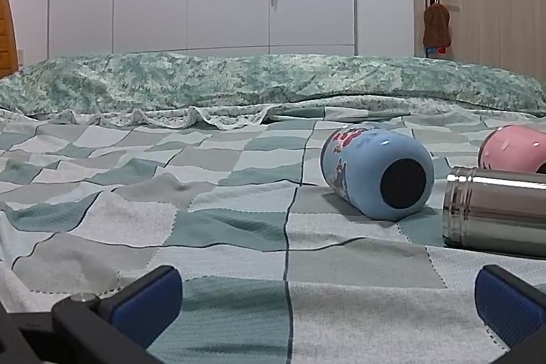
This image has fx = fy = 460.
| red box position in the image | no red box visible |
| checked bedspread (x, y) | <209, 213> |
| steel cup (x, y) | <542, 216> |
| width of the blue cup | 7.8 centimeters |
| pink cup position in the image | <530, 152> |
